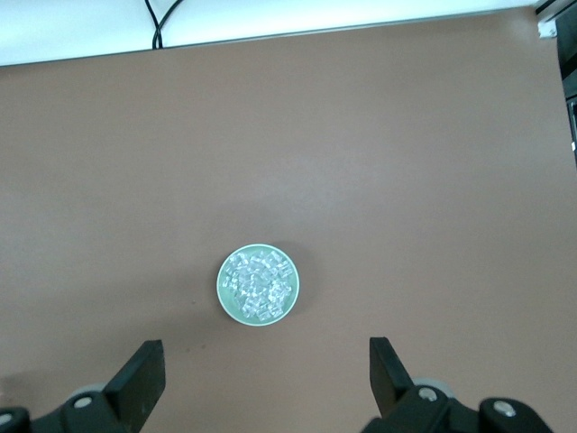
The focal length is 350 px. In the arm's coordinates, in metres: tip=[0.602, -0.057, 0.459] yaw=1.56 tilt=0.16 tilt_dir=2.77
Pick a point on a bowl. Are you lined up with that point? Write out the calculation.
Bowl: pixel (223, 287)
Going straight down, the gripper lands at: (268, 261)
Error right in the picture ≈ -0.076 m
Error up in the picture ≈ -0.042 m
Picture right, in the arm's axes = (cos(yaw), sin(yaw)) = (cos(1.56), sin(1.56)) = (0.011, 1.000)
Picture up, in the arm's axes = (-sin(yaw), cos(yaw)) = (-1.000, 0.011)
Move = error right × picture right + error up × picture up = -0.076 × (0.011, 1.000) + (-0.042) × (-1.000, 0.011) = (0.041, -0.076) m
Target = tip + move = (0.602, -0.057) + (0.041, -0.076) = (0.643, -0.133) m
Length of the move = √(0.041² + (-0.076)²) = 0.086 m
Lined up (within 0.02 m)? 0.086 ≥ 0.02, so no
